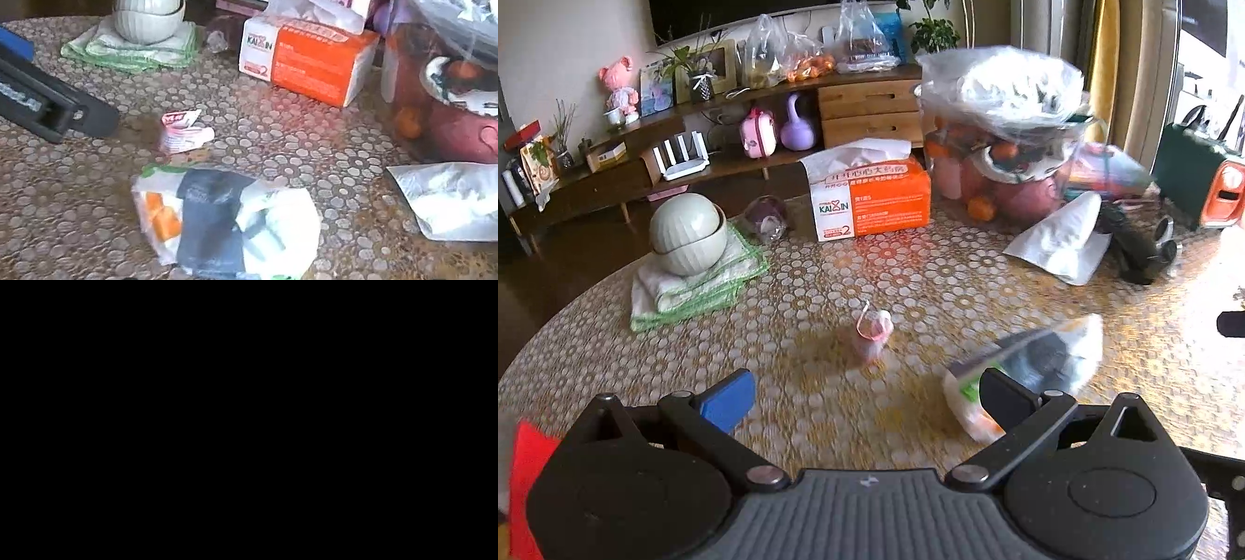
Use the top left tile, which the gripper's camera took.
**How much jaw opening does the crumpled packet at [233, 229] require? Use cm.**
6.7

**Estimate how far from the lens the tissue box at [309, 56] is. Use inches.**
17.3

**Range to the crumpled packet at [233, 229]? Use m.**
0.241

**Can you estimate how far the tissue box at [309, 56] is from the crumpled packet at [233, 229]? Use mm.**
256

